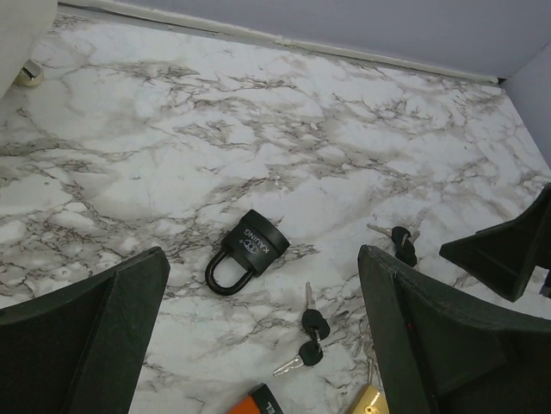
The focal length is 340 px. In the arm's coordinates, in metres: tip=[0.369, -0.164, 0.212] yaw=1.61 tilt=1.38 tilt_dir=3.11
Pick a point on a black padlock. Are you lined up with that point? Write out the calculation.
Black padlock: pixel (255, 243)
Where the gripper would land if it went straight down: (197, 327)
Error right in the image ≈ 0.045 m
Error up in the image ≈ 0.079 m
Image right, in the arm's axes = (cos(yaw), sin(yaw)) = (cos(1.61), sin(1.61)) = (-0.039, 0.999)
Image up, in the arm's axes = (-sin(yaw), cos(yaw)) = (-0.999, -0.039)
Move = error right · image right + error up · image up = 0.045 · (-0.039, 0.999) + 0.079 · (-0.999, -0.039) = (-0.081, 0.042) m
Target = tip + move = (0.369, -0.164) + (-0.081, 0.042) = (0.288, -0.122) m
Length of the move = √((-0.081)² + 0.042²) = 0.091 m
Lined up (within 0.02 m)? 0.091 ≥ 0.02, so no
